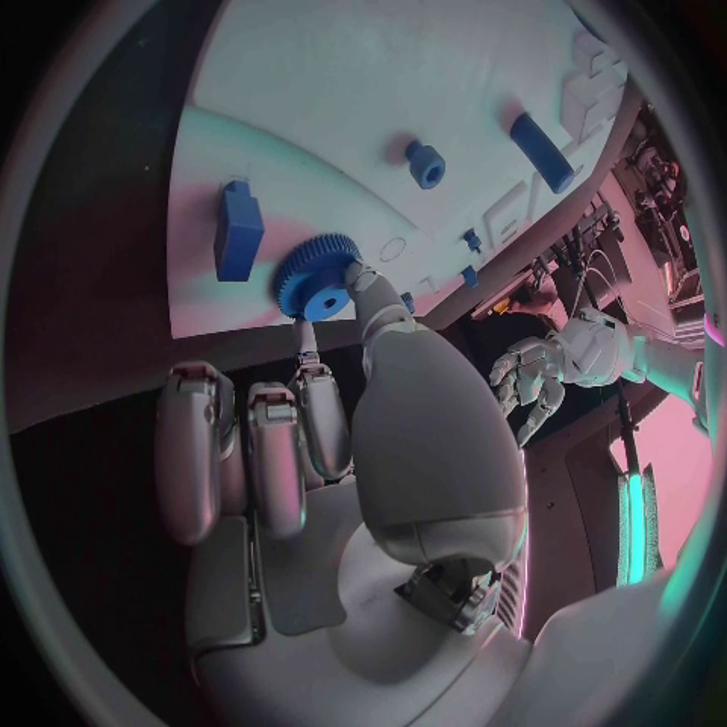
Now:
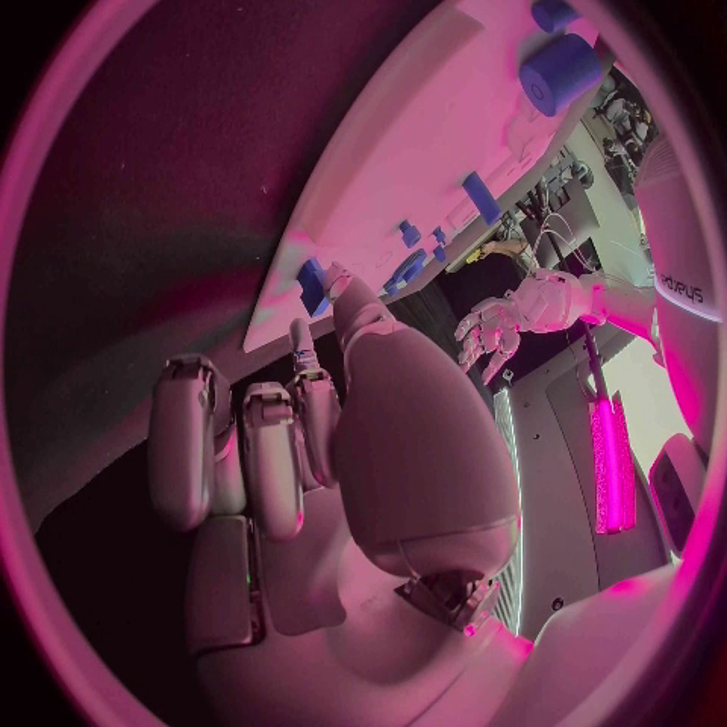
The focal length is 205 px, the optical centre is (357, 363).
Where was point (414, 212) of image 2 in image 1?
[431, 136]
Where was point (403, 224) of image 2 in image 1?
[411, 147]
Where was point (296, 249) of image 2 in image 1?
[200, 153]
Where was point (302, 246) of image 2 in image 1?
[212, 150]
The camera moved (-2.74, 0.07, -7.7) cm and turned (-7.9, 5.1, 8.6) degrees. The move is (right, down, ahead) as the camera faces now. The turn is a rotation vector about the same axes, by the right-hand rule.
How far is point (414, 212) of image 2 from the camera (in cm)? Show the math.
Match in image 1: (431, 136)
Lens distortion: too large to triangulate
Depth by eye ~ 12.9 cm
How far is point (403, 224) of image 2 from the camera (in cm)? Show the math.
Match in image 1: (411, 147)
Lens distortion: too large to triangulate
Depth by eye ~ 13.1 cm
